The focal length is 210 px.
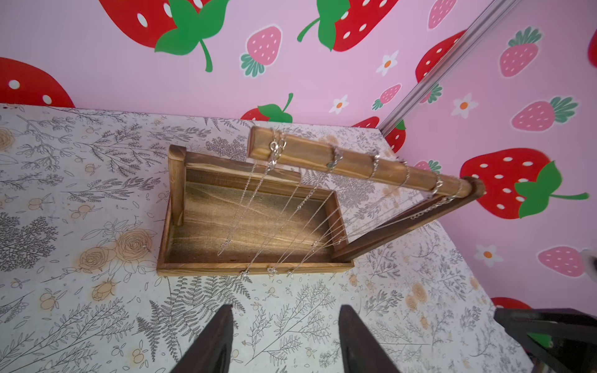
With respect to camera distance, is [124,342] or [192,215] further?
[192,215]

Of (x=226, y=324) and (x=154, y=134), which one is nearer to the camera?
(x=226, y=324)

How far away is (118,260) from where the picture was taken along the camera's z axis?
0.856ft

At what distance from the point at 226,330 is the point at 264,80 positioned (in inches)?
17.85

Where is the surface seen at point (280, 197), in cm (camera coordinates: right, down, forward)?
(-2.0, 0.7, 40.6)

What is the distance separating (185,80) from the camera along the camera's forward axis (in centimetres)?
38.2

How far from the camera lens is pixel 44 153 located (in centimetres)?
28.5

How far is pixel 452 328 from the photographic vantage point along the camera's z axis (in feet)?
1.404

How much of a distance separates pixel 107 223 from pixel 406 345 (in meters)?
0.496

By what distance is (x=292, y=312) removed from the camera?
1.025 feet

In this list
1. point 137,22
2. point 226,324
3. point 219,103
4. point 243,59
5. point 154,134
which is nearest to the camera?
point 226,324

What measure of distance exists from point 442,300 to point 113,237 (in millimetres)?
615

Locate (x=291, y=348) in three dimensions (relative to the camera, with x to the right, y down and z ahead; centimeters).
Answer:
(0.1, 20.1, 28.9)

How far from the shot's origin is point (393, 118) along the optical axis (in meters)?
0.734

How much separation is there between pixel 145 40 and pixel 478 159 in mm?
790

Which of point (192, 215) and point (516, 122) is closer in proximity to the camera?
point (192, 215)

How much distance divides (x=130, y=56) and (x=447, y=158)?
0.795 meters

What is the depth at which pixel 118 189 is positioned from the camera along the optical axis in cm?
30.0

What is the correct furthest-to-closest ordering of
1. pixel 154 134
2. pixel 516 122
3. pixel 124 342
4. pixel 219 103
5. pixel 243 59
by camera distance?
pixel 516 122 → pixel 219 103 → pixel 243 59 → pixel 154 134 → pixel 124 342

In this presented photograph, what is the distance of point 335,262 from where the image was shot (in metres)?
0.374

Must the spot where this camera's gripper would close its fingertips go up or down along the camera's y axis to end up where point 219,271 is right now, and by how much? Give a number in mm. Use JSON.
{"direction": "down", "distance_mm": 47}

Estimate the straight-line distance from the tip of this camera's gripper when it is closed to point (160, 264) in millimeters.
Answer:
217

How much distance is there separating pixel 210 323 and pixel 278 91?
475 mm

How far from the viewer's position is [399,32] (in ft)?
1.547

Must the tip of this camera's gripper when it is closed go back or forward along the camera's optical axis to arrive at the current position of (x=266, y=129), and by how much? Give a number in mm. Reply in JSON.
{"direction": "forward", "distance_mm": 19}

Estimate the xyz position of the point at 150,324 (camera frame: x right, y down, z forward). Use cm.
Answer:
(-16.5, 14.3, 24.4)

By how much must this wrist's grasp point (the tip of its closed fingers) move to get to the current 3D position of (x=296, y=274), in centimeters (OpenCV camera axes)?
(0.9, 7.4, 24.7)
